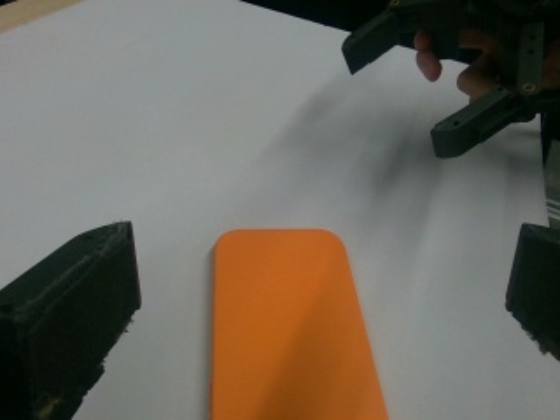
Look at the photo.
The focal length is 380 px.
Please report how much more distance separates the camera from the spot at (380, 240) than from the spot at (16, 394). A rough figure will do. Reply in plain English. That's about 19 cm.
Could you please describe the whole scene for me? A flat orange object with rounded corners lies on a white surface, running out of view at the bottom of the photo. Dark, worn gripper jaws show at the left and right edges. At the top right, another dark gripper is visible with part of a person's hand behind it, and shadows fall across the surface.
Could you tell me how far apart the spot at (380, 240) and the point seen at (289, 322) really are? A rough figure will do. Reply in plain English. ~9 cm
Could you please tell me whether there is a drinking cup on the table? No, there isn't.
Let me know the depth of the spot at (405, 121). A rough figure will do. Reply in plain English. The depth is 33 cm.
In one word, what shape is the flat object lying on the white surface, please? Rectangular
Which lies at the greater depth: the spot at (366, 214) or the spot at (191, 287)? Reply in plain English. Probably the spot at (366, 214).
